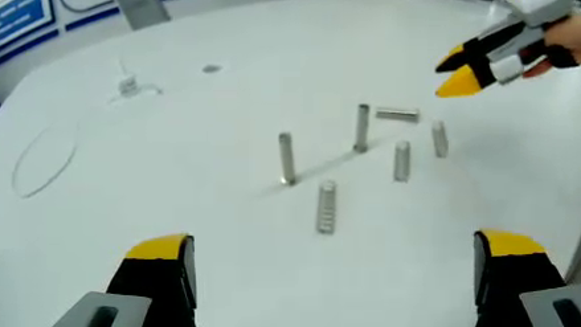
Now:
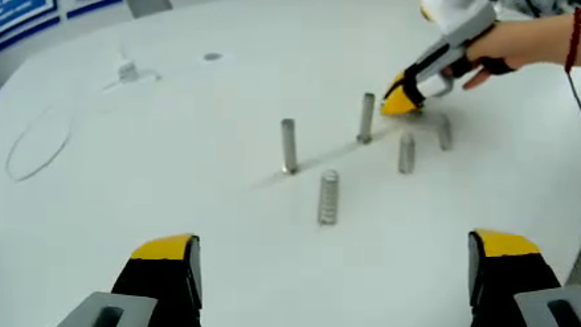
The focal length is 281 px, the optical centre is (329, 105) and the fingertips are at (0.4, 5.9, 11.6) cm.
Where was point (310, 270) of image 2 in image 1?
[310, 277]
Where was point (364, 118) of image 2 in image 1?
[360, 128]
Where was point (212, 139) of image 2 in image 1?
[212, 152]
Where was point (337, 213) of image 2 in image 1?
[335, 222]
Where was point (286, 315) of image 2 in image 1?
[288, 320]
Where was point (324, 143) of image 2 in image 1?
[321, 154]
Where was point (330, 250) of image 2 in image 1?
[329, 258]
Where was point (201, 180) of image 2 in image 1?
[202, 192]
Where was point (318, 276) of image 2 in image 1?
[318, 282]
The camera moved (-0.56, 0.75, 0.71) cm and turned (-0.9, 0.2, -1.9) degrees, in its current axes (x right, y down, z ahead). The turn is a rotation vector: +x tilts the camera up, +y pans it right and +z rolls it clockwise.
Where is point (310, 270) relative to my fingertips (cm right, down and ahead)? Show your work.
Match in image 1: (310, 277)
Lens distortion: too large to triangulate
Depth ≈ 18.0 cm
Right of the camera ≈ -1.4 cm
Down from the camera ≈ 12.1 cm
From the fingertips = (right, down, depth) − fingertips = (-1.4, 12.1, 18.0) − (0.4, 5.9, 11.6) = (-1.8, 6.2, 6.4) cm
Would closing now pinch that exact spot? no
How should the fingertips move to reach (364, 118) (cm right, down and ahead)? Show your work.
Match in image 1: (360, 128)
Lens distortion: small
Without the rotation = (360, 128) rotated by (0.9, -0.2, 1.9) degrees = (358, 125)
Disparity in y = 125 − 118 = 7 px, too small to triangulate
Depth ≈ 29.4 cm
Right of the camera = (x − centre x) × depth / focal length = (364 − 329) × 29.4 / 281 = 3.7 cm
Down from the camera = (y − centre y) × depth / focal length = (118 − 105) × 29.4 / 281 = 1.4 cm
From the fingertips = (right, down, depth) − fingertips = (3.7, 1.4, 29.4) − (0.4, 5.9, 11.6) = (3.3, -4.5, 17.8) cm
Would closing now pinch that exact spot? no
